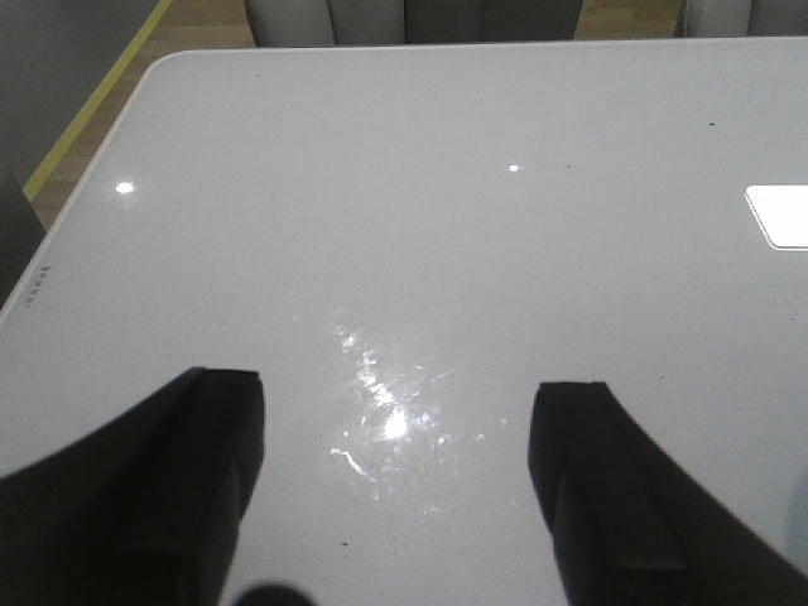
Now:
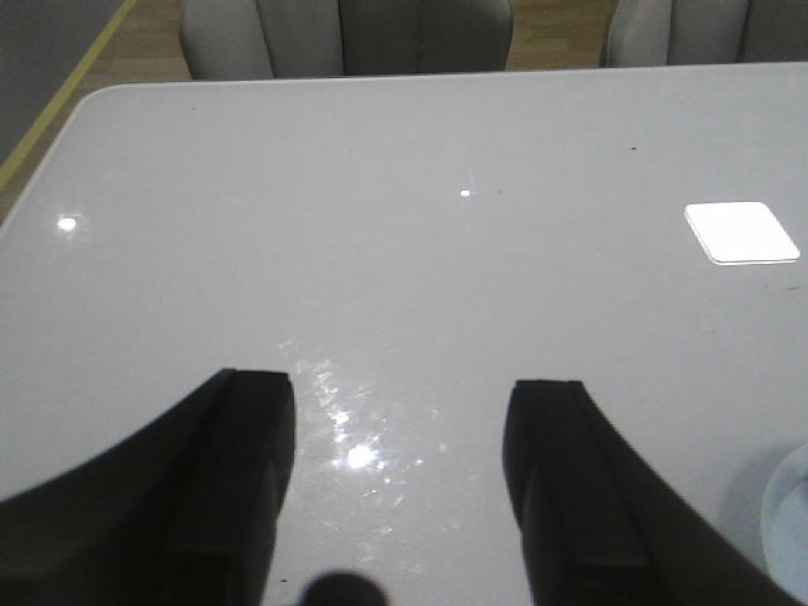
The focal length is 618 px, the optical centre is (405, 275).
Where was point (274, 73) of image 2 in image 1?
[336, 41]
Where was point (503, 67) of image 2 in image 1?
[571, 36]
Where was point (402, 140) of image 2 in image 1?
[464, 111]
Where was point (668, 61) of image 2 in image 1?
[748, 31]
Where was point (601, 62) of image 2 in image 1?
[677, 31]
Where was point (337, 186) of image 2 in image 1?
[397, 156]
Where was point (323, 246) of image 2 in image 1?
[382, 217]
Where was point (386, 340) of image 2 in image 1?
[443, 313]
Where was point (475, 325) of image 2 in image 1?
[533, 302]
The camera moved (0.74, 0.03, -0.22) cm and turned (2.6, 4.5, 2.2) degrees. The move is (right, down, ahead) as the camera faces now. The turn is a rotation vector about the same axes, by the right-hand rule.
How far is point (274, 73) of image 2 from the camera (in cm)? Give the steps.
Same point in image 1: (336, 41)
Lens distortion: small
Corrected for the turn = (336, 41) rotated by (-2.6, -4.5, -2.2) degrees = (279, 74)
Shift in x = 279 - 274 = 5 px, too small to triangulate
Estimated depth ≈ 101.4 cm
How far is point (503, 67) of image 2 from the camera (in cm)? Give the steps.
Same point in image 1: (571, 36)
Lens distortion: small
Corrected for the turn = (571, 36) rotated by (-2.6, -4.5, -2.2) degrees = (509, 66)
Shift in x = 509 - 503 = 6 px, too small to triangulate
Estimated depth ≈ 97.8 cm
